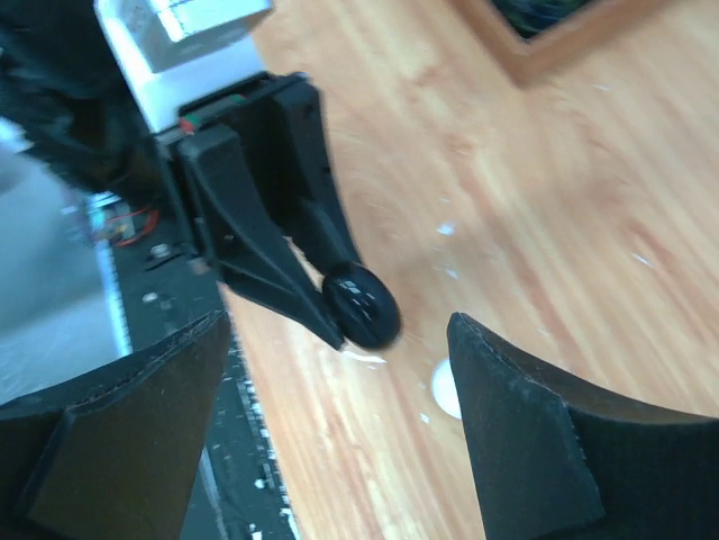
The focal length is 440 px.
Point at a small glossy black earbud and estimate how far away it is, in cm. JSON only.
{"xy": [363, 306], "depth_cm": 20.1}
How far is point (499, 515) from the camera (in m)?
0.101
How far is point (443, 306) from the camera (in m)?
0.382
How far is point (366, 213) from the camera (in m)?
0.425
